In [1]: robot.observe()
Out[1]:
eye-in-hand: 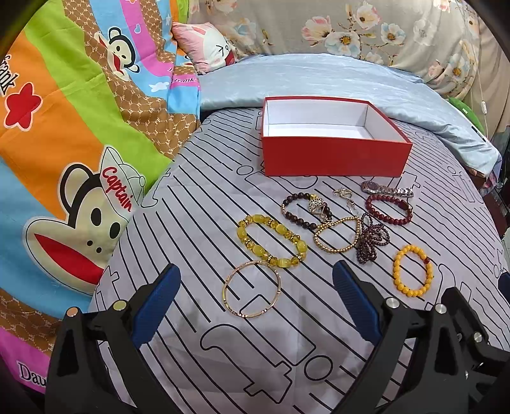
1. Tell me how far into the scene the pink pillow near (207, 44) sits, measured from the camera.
0.705 m
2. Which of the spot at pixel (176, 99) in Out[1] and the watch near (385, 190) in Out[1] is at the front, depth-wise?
the watch near (385, 190) in Out[1]
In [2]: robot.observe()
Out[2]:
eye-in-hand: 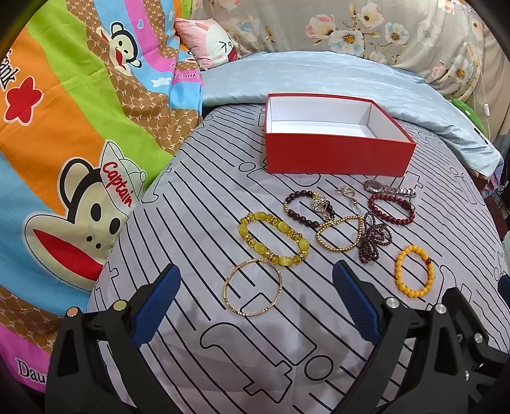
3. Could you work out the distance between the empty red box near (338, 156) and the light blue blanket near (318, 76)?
0.489 m
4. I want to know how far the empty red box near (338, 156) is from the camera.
0.243 m
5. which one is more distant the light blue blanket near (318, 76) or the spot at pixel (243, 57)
the spot at pixel (243, 57)
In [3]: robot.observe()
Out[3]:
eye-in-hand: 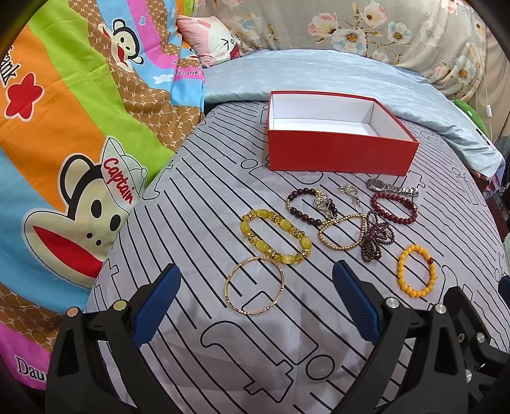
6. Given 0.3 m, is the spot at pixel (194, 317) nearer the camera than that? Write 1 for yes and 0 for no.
1
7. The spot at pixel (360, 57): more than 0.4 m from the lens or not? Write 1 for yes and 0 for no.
1
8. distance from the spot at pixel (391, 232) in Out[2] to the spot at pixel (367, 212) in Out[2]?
0.042 m
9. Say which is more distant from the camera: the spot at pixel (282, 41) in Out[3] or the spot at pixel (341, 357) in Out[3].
the spot at pixel (282, 41) in Out[3]
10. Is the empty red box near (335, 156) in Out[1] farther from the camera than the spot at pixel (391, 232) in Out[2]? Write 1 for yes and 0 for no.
1
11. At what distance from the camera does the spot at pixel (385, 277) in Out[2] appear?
0.166 m
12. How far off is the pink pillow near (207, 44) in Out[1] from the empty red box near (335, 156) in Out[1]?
0.933 m
